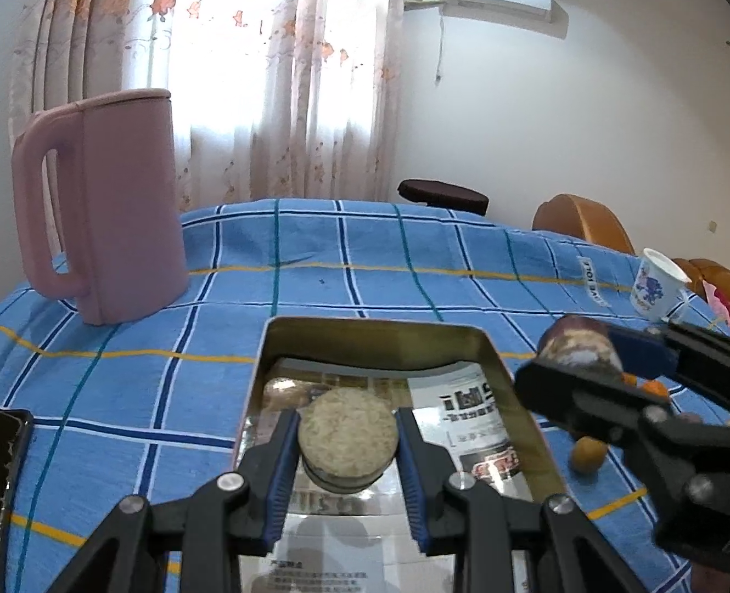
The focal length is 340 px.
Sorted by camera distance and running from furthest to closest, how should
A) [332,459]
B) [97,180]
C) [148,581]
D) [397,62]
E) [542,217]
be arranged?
[397,62] > [542,217] > [97,180] > [332,459] > [148,581]

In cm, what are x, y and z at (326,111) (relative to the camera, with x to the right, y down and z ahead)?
(-18.2, -96.9, 154.5)

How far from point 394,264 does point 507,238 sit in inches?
6.92

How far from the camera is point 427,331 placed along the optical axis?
220 millimetres

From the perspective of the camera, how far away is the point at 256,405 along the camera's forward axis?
0.17 meters

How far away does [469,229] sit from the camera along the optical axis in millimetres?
433

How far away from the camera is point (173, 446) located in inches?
6.09

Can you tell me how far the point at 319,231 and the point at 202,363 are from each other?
224 mm

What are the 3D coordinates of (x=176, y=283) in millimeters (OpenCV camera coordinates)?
(-189, -17, 300)

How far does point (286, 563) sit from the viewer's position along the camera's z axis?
0.363 ft

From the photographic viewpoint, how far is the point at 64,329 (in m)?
0.23

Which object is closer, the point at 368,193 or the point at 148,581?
the point at 148,581

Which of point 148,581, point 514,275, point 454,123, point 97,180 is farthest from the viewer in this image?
point 454,123

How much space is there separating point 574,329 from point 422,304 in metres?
0.23

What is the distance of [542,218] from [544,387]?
6.825ft

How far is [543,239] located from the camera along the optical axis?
1.476 ft

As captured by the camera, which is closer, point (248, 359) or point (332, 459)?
point (332, 459)

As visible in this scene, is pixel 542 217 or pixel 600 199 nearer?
pixel 542 217

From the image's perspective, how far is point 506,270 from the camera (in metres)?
0.42

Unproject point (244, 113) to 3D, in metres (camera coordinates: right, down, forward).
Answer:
(-0.437, -0.706, 1.075)

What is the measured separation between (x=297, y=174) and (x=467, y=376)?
4.665 ft

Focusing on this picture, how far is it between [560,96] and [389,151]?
4.567 feet

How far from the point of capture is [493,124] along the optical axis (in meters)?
2.12
